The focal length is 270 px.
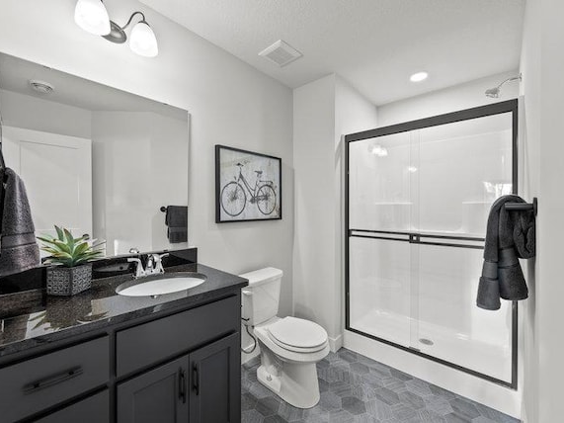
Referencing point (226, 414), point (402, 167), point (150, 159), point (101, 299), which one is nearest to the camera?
point (101, 299)

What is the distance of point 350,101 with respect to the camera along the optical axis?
2695mm

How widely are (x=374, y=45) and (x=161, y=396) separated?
2.57 m

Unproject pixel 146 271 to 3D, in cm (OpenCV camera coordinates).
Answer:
(-81, 36, 158)

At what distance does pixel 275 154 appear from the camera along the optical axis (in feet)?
8.34

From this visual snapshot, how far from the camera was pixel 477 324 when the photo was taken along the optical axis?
2030 mm

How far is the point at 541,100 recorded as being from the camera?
959 mm

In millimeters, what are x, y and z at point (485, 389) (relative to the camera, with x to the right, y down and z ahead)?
(1356, 1193, 1845)

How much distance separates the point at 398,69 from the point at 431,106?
2.42 feet

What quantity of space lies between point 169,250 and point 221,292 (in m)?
0.62

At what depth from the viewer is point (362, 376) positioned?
6.96 ft

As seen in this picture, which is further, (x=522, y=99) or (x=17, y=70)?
(x=522, y=99)

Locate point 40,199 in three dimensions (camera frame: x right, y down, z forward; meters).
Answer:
(-1.18, -0.06, 1.26)

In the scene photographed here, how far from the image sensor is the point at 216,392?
1.33m

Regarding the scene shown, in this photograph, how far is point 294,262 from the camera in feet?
8.94

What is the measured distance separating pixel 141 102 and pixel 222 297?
1279mm

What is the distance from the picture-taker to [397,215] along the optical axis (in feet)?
7.83

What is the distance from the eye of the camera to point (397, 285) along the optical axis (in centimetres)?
243

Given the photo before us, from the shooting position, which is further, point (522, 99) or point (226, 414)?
point (522, 99)

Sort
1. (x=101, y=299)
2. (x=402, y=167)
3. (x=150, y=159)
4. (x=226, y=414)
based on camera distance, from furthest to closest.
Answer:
(x=402, y=167) → (x=150, y=159) → (x=226, y=414) → (x=101, y=299)

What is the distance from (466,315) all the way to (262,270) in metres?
1.61

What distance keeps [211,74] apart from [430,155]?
1.84 metres

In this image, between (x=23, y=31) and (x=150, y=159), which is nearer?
(x=23, y=31)
